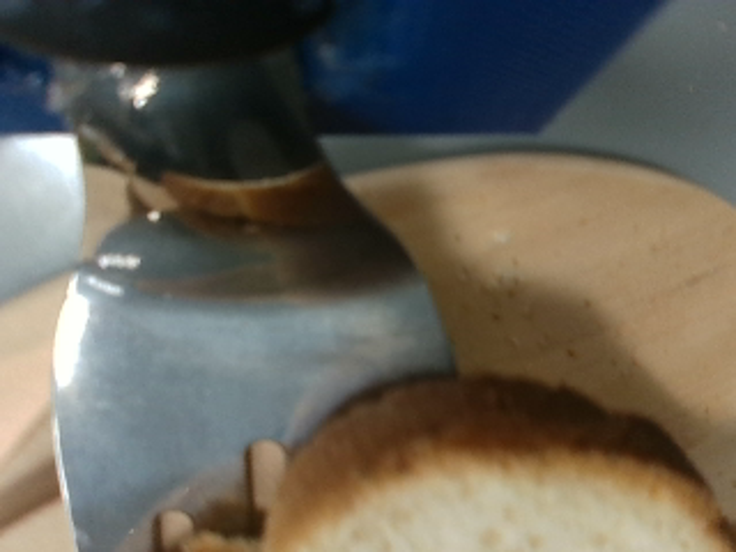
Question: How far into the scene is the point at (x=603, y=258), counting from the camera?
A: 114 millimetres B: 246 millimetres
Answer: A: 114 millimetres

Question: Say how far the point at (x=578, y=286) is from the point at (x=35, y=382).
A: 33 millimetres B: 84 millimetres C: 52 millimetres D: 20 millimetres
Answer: B: 84 millimetres

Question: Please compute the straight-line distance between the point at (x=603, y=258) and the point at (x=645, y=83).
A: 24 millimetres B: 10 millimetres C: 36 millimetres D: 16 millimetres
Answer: C: 36 millimetres

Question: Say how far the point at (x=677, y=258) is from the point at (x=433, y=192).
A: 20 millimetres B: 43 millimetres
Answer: B: 43 millimetres

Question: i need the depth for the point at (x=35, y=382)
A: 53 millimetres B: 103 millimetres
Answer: B: 103 millimetres

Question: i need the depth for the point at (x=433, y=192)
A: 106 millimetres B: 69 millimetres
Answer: A: 106 millimetres

